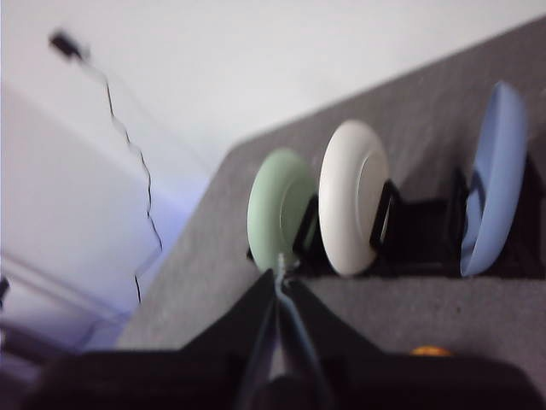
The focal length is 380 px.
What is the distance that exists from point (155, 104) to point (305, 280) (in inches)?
32.43

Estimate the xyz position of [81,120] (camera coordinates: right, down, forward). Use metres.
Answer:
(-0.712, -0.298, 1.388)

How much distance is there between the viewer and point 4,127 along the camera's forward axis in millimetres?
1208

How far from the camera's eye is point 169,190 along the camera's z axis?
1.594m

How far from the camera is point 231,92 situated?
104.5cm

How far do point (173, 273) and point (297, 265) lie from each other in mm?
448

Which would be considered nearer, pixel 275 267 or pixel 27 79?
pixel 275 267

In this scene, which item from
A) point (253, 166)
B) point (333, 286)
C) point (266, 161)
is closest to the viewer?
point (266, 161)

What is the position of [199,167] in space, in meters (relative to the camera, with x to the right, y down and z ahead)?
(-0.293, -0.131, 1.396)

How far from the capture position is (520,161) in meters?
0.314

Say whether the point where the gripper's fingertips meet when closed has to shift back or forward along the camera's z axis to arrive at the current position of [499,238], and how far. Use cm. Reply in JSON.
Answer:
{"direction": "forward", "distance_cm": 19.3}

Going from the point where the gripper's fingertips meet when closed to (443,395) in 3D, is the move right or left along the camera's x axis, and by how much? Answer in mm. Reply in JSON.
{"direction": "right", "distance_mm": 23}

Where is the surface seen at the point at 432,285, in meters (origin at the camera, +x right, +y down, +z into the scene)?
(0.187, 0.100, 0.472)

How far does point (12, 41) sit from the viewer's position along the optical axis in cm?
116.2

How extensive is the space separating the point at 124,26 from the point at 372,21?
2.053 feet

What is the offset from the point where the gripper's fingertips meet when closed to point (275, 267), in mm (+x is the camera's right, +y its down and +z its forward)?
(-5, 66, 420)

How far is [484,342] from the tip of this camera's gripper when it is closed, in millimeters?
356

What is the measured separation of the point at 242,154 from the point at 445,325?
31.54 inches

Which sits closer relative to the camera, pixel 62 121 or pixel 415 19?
pixel 415 19

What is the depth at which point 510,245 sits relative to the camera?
1.244 feet

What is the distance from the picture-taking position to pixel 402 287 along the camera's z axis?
0.500 meters

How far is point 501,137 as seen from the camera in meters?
0.310

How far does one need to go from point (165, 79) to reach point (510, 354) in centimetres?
102.2

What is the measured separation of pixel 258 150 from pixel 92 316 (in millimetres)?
865

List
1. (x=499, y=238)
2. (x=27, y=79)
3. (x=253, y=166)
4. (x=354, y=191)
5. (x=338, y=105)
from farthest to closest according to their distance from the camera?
(x=27, y=79) > (x=253, y=166) > (x=338, y=105) > (x=354, y=191) > (x=499, y=238)

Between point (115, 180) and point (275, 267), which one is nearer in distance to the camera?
point (275, 267)

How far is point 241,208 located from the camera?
91.8 centimetres
